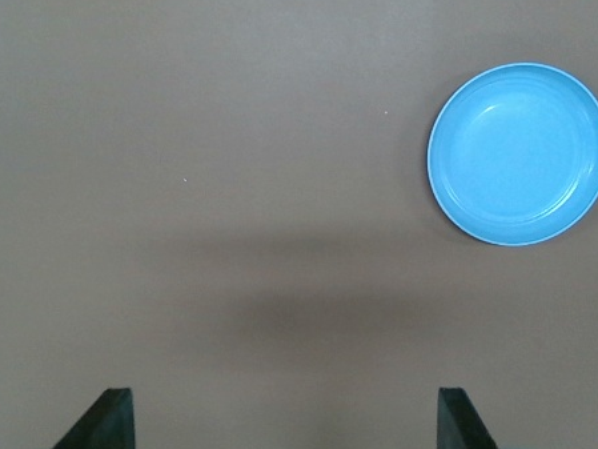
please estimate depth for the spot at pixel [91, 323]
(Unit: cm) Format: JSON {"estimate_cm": 63}
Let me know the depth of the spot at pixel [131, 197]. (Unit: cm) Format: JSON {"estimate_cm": 60}
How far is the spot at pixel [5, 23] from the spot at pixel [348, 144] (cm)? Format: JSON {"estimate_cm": 40}
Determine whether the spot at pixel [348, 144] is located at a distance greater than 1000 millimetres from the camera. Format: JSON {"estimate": false}
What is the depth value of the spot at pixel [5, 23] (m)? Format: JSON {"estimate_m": 0.56}
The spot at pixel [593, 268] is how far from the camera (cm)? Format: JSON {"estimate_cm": 59}
